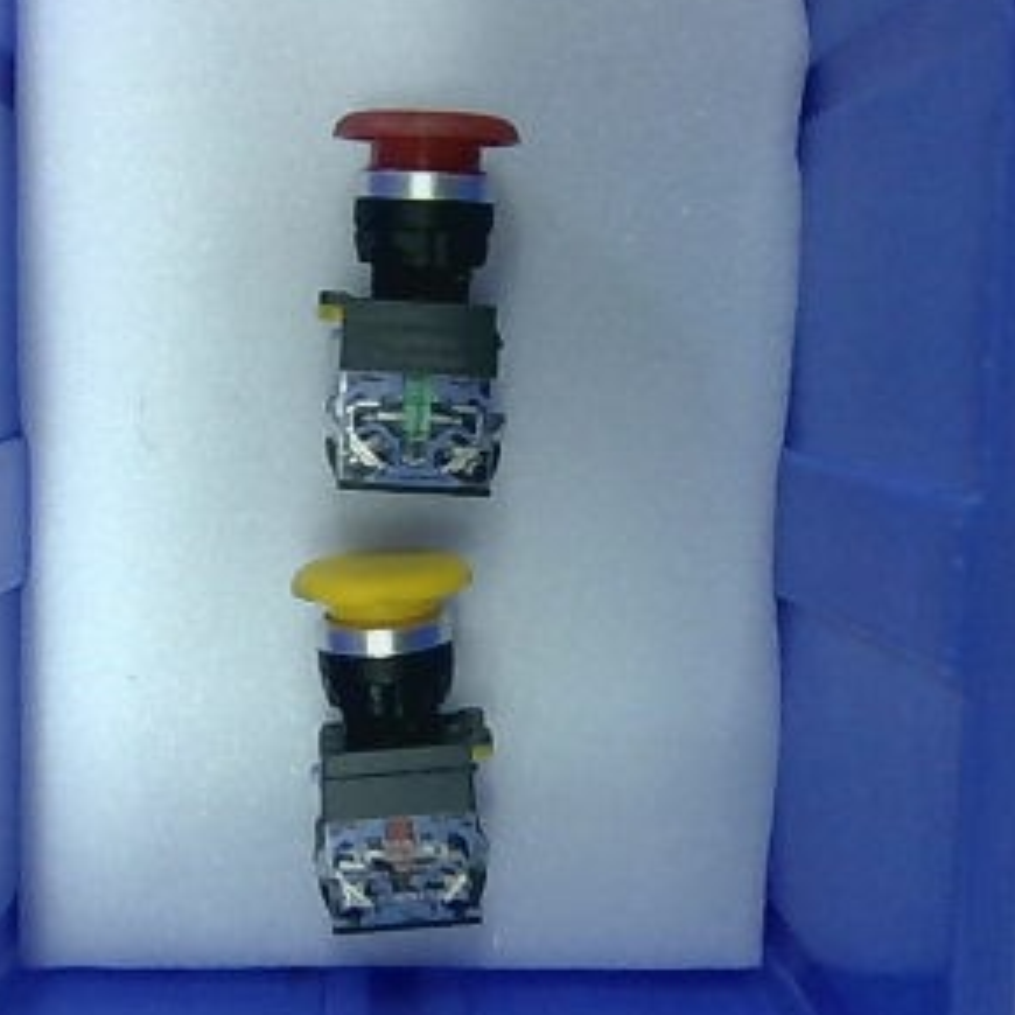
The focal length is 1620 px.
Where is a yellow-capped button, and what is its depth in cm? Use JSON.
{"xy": [365, 589], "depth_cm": 33.8}
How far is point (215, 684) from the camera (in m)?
0.370
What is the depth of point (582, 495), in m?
0.364
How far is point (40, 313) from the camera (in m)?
0.361
